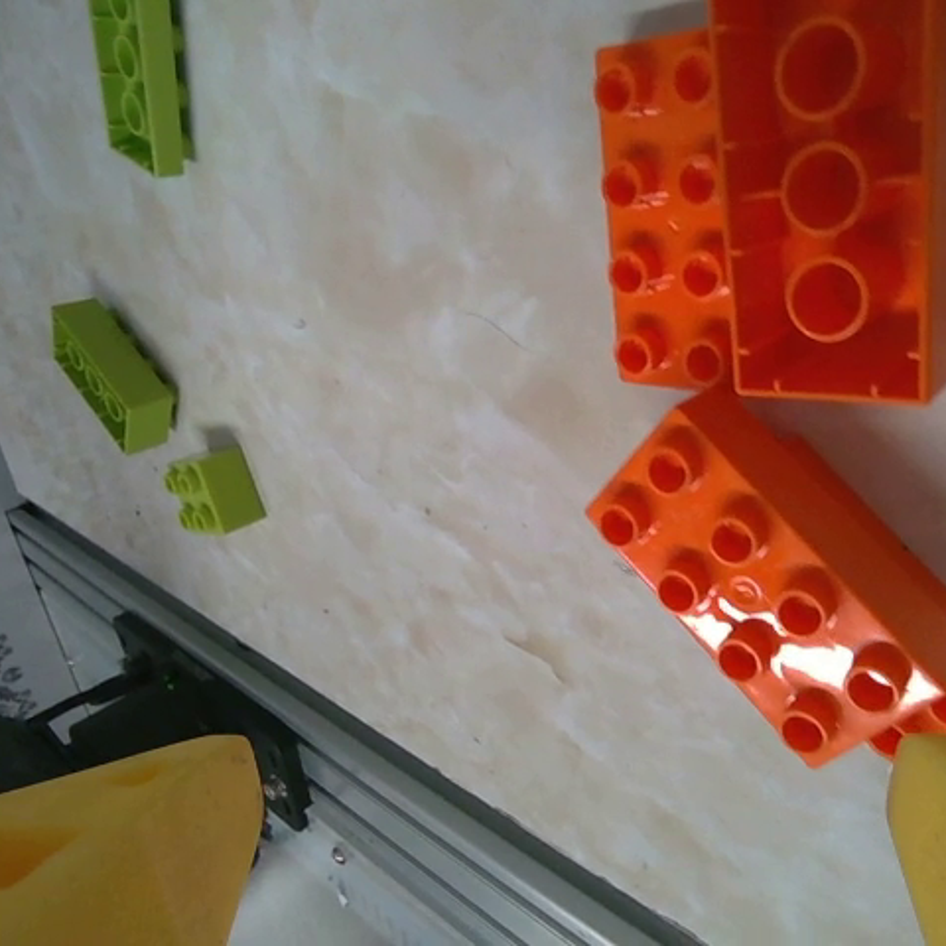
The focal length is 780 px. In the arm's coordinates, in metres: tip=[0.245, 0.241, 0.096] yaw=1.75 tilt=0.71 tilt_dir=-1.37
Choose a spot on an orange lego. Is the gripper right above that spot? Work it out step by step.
Orange lego: pixel (816, 611)
Going straight down, the gripper lands at: (781, 583)
Gap right in the picture ≈ 0.007 m
Gap up in the picture ≈ -0.003 m
Picture right, in the arm's axes = (cos(yaw), sin(yaw)) = (cos(1.75), sin(1.75)) = (-0.178, 0.984)
Picture up, in the arm's axes = (-sin(yaw), cos(yaw)) = (-0.984, -0.178)
Move = gap right × picture right + gap up × picture up = 0.007 × (-0.178, 0.984) + (-0.003) × (-0.984, -0.178) = (0.002, 0.007) m
New position = tip + move = (0.245, 0.241) + (0.002, 0.007) = (0.247, 0.248) m
Length of the move = √(0.002² + 0.007²) = 0.007 m
Lined up (within 0.02 m)? 0.007 < 0.02, so yes
